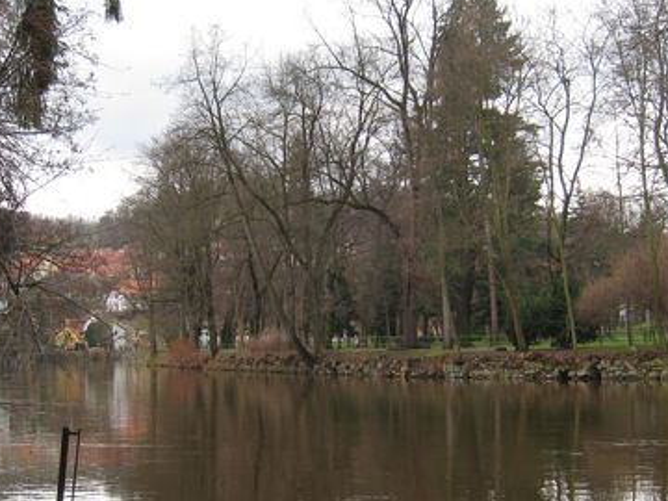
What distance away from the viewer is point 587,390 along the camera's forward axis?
29.4 metres

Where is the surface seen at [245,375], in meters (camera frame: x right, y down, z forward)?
(-4.14, 5.87, 47.19)

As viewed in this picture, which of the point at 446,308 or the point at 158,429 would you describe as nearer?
the point at 158,429

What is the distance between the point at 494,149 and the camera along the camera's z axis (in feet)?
125

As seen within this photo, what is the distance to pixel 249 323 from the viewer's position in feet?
207

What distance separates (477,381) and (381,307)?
2238 centimetres

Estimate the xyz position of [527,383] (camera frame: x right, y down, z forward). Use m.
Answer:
(6.42, 4.40, 33.66)

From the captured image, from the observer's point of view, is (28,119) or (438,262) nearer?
(28,119)

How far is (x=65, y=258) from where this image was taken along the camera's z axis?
10916 millimetres

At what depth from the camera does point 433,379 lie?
3752 cm

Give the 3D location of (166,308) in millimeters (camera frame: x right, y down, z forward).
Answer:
(-10759, 3741, 64314)

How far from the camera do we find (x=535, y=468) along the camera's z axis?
46.5 feet

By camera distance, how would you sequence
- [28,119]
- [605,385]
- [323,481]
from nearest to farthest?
[28,119], [323,481], [605,385]

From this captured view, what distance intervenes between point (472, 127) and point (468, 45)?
10.1 feet

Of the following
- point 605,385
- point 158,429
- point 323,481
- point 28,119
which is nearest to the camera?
point 28,119

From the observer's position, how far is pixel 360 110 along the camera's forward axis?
45.0 meters

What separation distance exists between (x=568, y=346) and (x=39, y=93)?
32.3 m

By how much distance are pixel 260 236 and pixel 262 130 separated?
22.7 feet

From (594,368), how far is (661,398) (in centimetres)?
785

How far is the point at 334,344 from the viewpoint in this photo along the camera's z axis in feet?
199

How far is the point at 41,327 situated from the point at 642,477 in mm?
7765

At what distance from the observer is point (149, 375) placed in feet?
172
